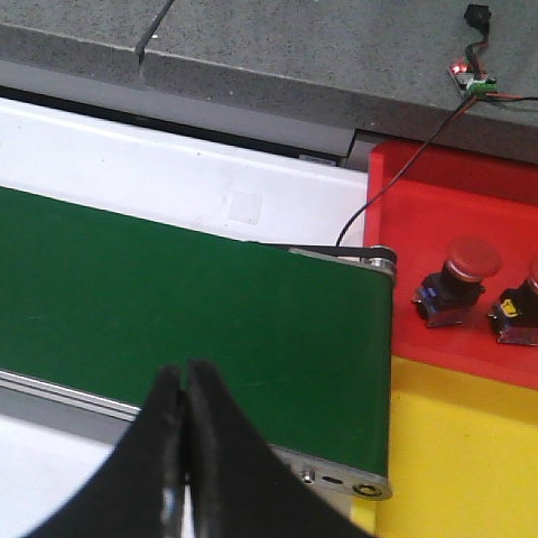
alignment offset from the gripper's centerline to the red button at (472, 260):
20.9 cm right and 7.2 cm down
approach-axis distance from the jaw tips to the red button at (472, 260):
27.2 cm
